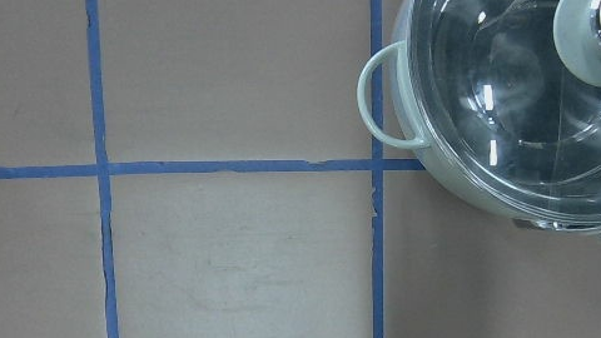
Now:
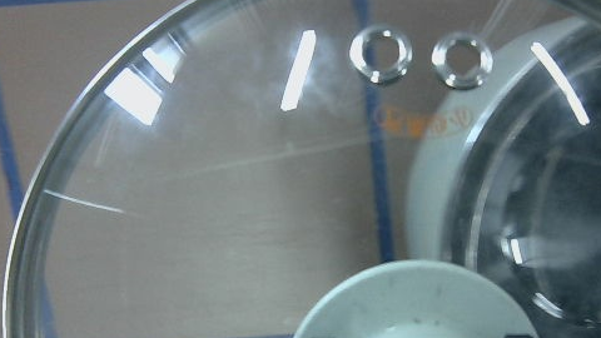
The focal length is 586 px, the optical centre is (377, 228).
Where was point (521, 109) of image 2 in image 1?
out of view
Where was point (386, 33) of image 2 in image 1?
out of view
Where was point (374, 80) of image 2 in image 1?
out of view
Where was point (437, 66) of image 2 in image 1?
out of view
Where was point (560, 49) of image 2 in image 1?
out of view
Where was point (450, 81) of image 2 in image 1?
out of view
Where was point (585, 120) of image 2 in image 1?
out of view
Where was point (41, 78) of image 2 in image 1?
out of view
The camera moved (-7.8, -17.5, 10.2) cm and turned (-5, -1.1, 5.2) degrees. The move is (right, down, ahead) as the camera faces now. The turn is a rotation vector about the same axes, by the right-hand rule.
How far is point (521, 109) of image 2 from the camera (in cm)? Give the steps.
Match in image 1: out of view, so can't triangulate
Depth ~ 21.8 cm
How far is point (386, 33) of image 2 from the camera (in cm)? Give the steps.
Match in image 1: out of view, so can't triangulate
Depth ~ 23.0 cm
